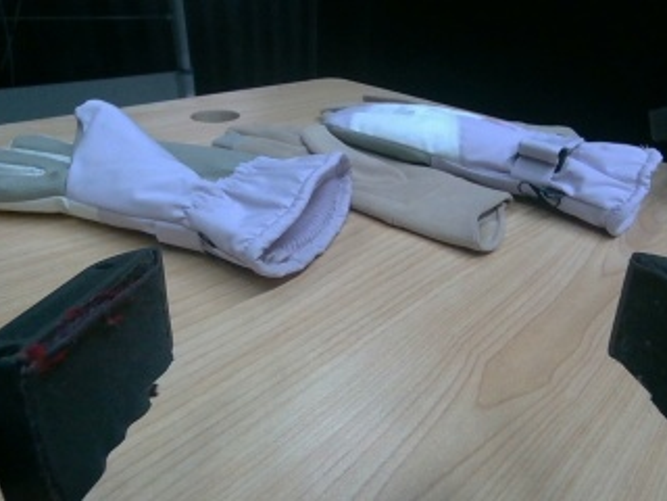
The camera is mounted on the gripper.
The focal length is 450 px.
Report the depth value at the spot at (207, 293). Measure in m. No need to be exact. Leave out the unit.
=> 0.22
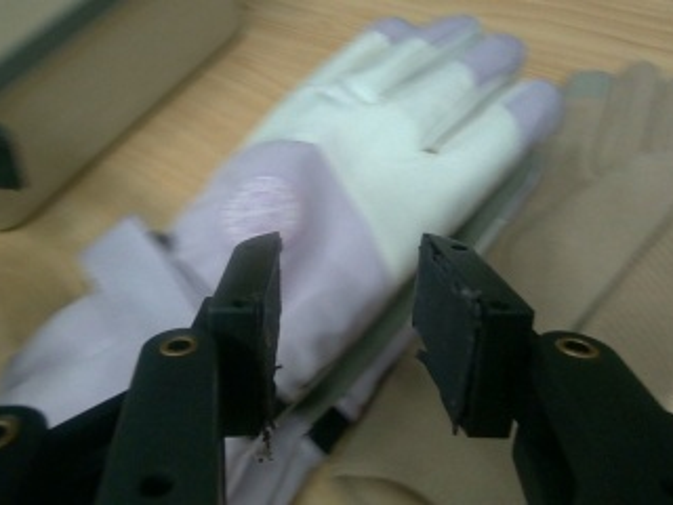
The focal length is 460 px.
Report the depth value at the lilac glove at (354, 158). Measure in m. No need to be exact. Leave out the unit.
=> 0.16
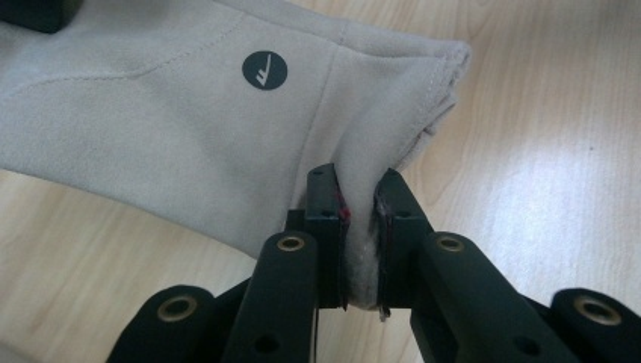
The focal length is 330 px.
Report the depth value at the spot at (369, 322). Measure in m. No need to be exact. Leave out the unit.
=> 0.18
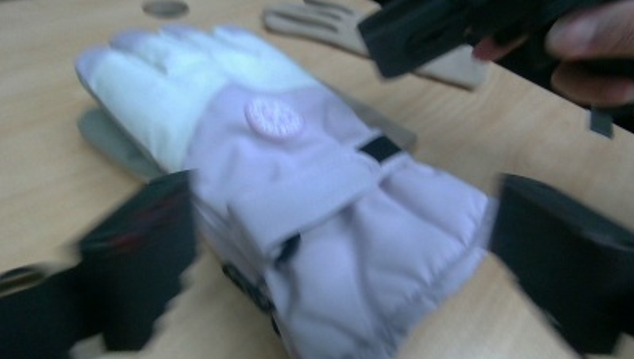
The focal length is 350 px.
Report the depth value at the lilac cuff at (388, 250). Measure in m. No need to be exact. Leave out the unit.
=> 0.13
